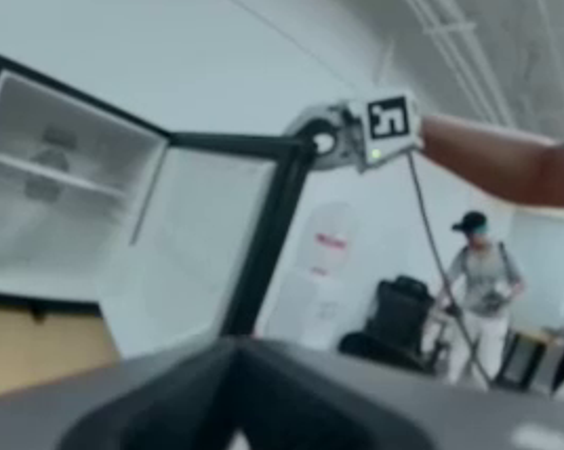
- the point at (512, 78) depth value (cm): 313
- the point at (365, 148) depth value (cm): 39
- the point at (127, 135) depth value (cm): 73
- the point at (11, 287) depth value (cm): 53
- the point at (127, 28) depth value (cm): 112
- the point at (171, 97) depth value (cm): 133
